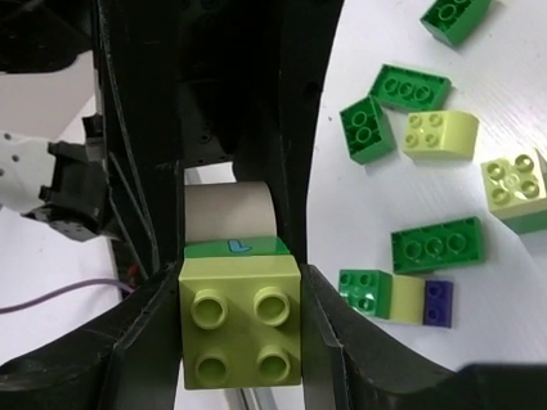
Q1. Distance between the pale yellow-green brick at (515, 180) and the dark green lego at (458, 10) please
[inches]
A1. 6.7

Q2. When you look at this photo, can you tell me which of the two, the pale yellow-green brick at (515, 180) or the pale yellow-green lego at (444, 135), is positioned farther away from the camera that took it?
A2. pale yellow-green lego

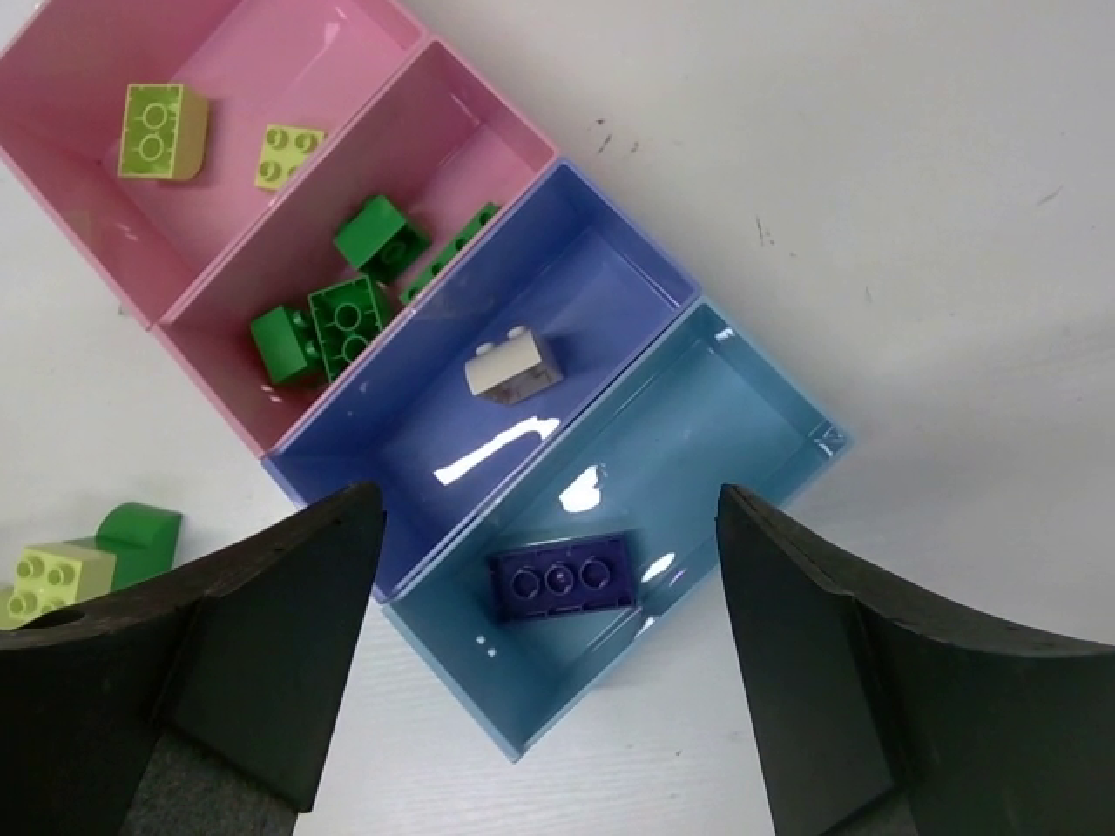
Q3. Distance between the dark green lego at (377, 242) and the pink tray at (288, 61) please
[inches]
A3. 5.1

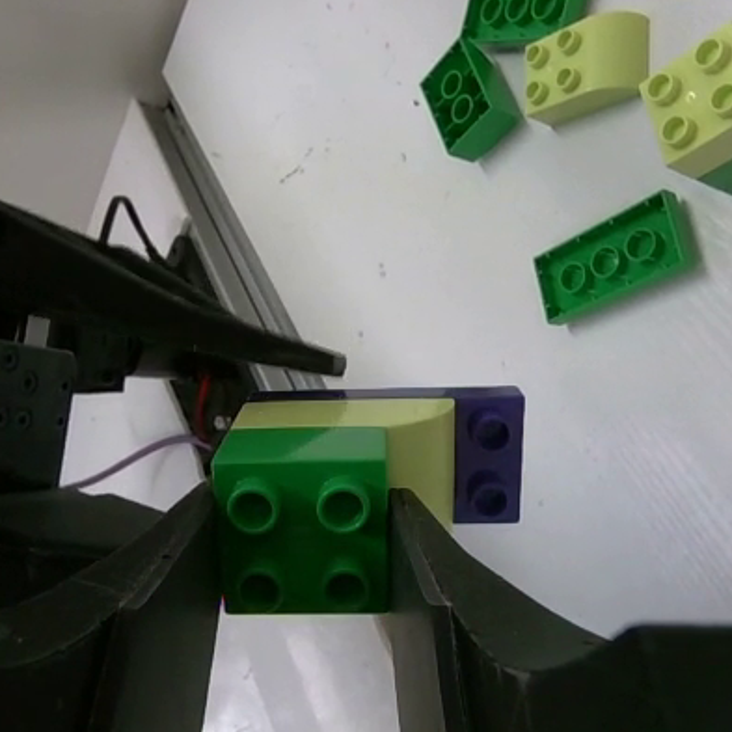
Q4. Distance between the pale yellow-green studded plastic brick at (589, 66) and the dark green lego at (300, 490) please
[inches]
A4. 9.9

